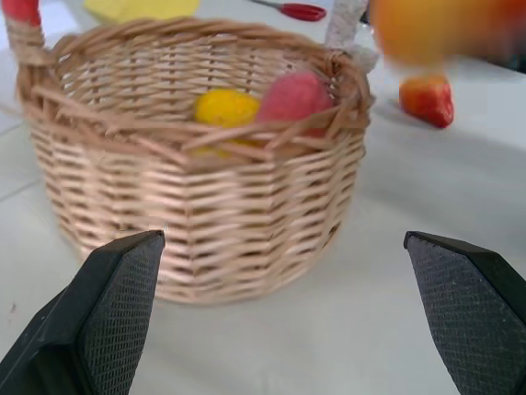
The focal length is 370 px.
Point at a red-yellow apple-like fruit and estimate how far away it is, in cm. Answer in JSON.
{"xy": [428, 99], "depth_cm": 39.2}
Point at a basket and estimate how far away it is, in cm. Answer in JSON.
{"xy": [197, 216], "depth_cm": 16.8}
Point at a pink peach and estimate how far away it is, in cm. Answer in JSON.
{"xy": [296, 96], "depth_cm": 23.6}
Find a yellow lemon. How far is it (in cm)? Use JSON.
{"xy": [222, 108], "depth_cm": 28.6}
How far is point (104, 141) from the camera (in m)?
0.153
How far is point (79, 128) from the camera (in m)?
0.157
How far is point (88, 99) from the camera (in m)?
0.258
